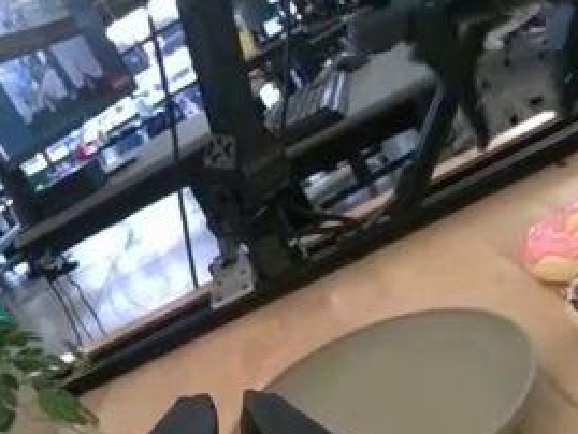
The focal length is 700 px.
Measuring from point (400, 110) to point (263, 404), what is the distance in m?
1.010

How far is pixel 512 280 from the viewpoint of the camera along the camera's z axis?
0.551m

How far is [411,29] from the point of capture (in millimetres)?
446

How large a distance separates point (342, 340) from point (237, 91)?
27.1cm

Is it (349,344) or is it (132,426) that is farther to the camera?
(132,426)

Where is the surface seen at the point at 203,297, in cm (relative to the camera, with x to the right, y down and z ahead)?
(-9.8, 9.1, 78.3)

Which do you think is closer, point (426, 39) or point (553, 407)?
point (553, 407)

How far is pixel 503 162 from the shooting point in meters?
0.739

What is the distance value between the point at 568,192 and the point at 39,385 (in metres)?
0.504

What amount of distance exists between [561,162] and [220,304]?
355 mm

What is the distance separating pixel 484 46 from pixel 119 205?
0.806 meters

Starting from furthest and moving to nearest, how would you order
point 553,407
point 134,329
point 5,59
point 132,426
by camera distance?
point 5,59 → point 134,329 → point 132,426 → point 553,407

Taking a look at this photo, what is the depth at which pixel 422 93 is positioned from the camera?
1.081 metres

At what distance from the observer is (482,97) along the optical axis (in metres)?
0.461

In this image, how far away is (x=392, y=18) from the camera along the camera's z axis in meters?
0.441

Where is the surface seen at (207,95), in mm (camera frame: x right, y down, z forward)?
(-80, -115, 674)

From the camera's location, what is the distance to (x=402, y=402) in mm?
456

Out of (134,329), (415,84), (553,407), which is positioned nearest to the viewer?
(553,407)

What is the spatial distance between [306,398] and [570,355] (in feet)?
0.557

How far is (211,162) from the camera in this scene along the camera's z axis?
71.3 cm

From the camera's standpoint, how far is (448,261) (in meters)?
0.633

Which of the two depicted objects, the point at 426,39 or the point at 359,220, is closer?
the point at 426,39

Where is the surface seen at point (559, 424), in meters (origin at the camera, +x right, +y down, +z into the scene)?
(0.139, 0.109, 0.385)
